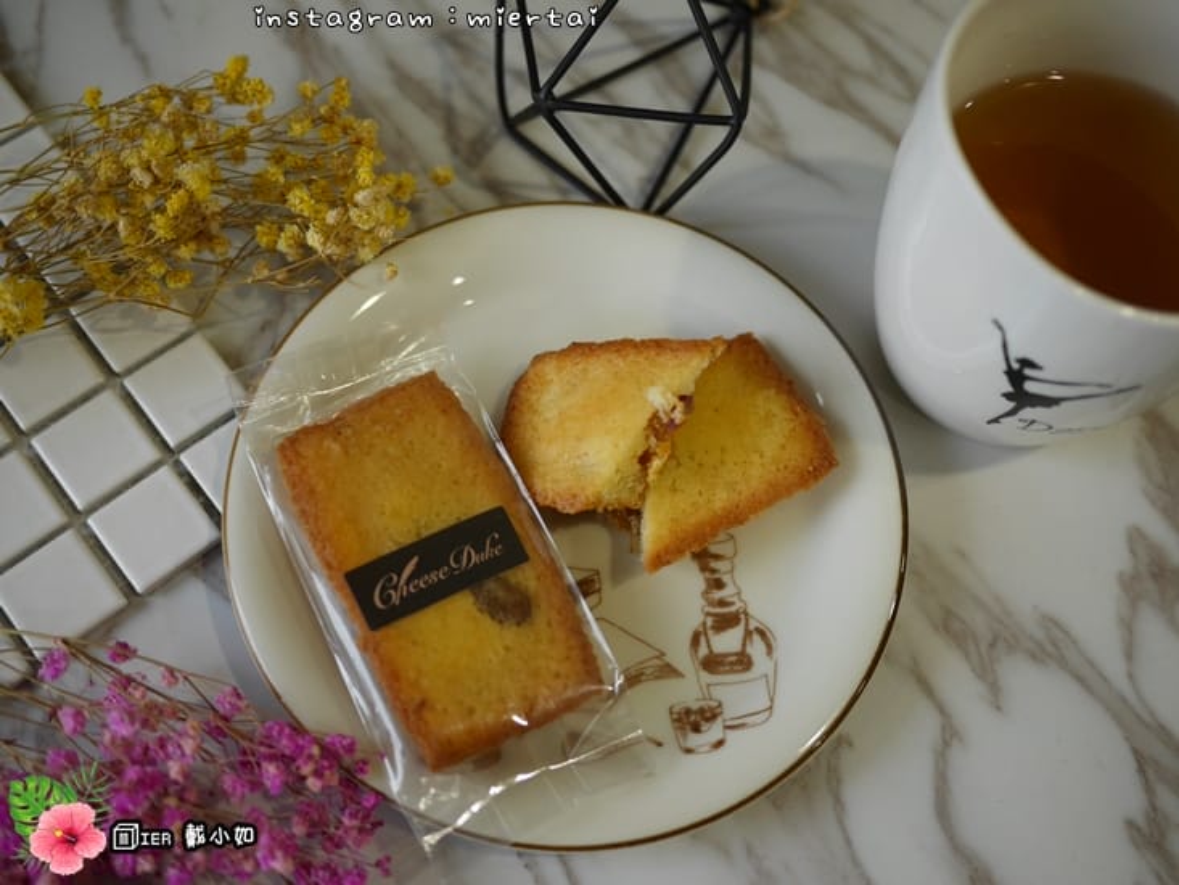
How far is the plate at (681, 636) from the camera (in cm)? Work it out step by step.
Opposite edges: (221, 517), (909, 522)
True span ≈ 16.6 cm
Span in the image = √((909 − 221)² + (522 − 517)²) = 688 px
Focal length ≈ 1360 px
Depth = focal length × true span ÷ span in the image = 1360 × 16.6 ÷ 688 = 32.8 cm
